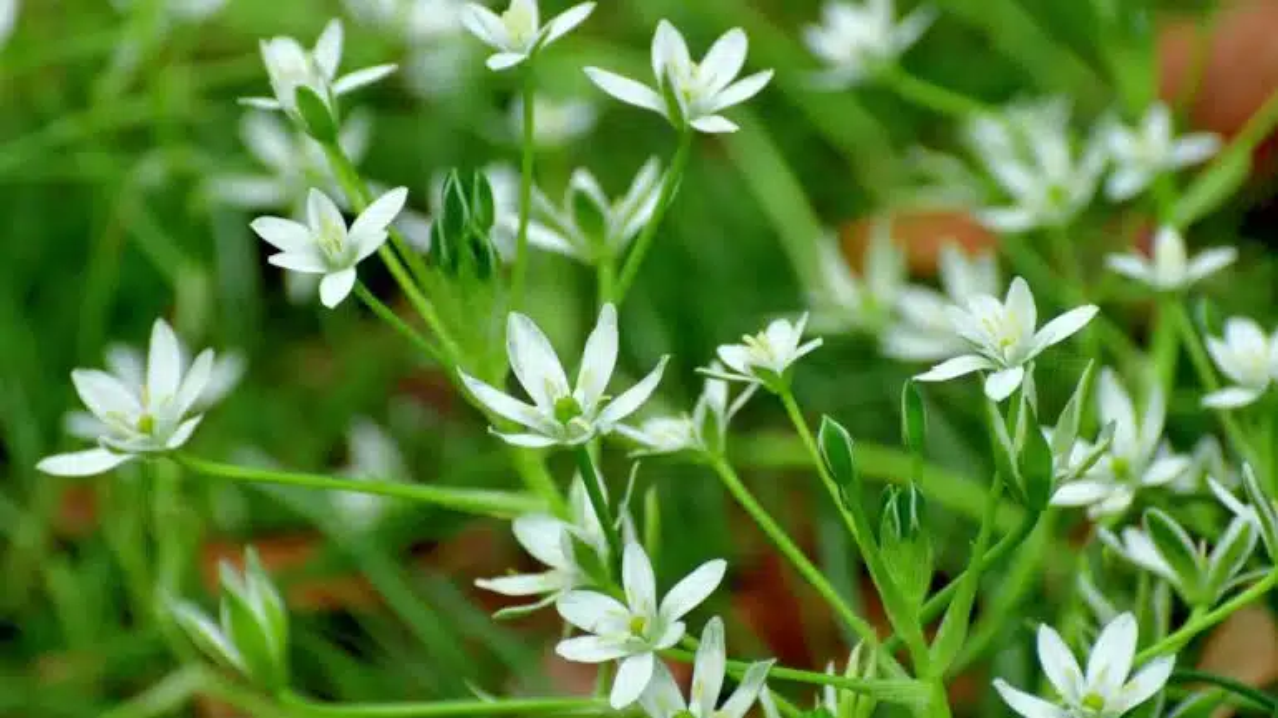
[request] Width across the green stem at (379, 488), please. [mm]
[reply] 2 millimeters
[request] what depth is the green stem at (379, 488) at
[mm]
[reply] 408 millimeters
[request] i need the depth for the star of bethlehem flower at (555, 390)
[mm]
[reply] 392 millimeters
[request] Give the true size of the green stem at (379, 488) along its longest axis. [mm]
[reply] 63 millimeters
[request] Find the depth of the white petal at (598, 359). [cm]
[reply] 39.0 centimeters
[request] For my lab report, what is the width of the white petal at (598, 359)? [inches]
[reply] 0.2 inches
